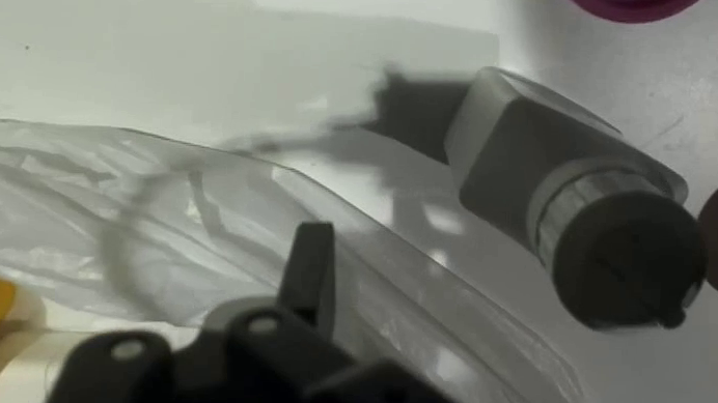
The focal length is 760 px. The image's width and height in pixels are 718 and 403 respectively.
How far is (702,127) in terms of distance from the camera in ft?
0.850

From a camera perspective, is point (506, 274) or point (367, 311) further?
point (506, 274)

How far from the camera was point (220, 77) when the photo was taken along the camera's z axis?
26.2cm

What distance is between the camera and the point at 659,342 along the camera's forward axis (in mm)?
286

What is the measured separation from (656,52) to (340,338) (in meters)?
0.142

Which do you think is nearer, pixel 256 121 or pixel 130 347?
pixel 130 347

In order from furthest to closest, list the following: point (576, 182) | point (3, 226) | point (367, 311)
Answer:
point (367, 311) > point (3, 226) > point (576, 182)

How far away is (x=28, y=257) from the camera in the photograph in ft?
0.748

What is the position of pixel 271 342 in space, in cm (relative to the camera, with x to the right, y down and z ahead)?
(-1.3, 2.0, 11.4)

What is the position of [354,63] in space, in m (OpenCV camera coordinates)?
(-0.002, -0.047, 0.258)

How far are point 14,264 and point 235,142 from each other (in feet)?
0.262

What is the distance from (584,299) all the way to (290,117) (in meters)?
0.136

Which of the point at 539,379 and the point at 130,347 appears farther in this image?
the point at 539,379

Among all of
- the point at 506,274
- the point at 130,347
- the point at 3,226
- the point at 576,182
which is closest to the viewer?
the point at 130,347

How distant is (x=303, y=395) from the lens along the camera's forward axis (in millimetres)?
97

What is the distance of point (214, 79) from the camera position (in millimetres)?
263

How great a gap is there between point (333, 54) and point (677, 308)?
0.143 meters

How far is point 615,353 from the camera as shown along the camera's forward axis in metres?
0.288

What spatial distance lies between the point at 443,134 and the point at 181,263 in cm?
9.8

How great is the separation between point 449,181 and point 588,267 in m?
0.113

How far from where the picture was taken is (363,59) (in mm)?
258

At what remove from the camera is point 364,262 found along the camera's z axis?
0.263 metres

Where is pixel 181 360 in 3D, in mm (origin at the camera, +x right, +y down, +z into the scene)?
(-26, 23, 117)
